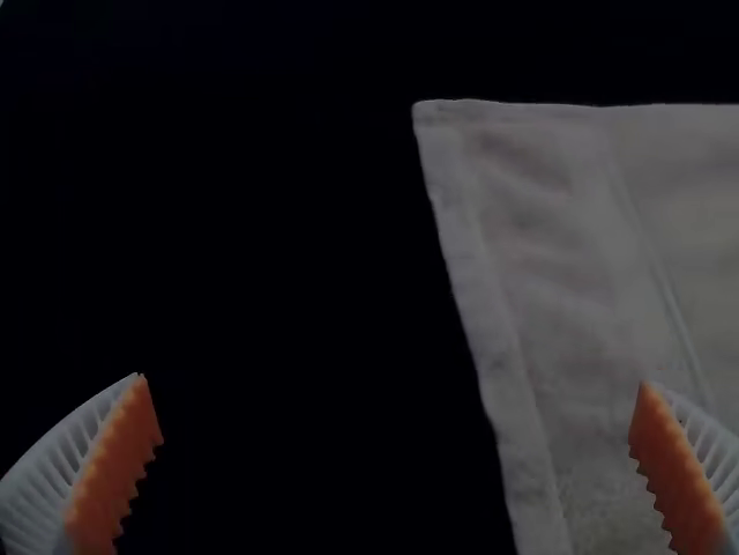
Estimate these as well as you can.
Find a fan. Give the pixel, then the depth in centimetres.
not in view
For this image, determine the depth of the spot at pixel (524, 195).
25.6 centimetres
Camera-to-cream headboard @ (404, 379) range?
not found
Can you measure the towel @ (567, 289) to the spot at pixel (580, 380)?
3.7 centimetres
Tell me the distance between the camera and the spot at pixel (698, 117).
28.8 centimetres
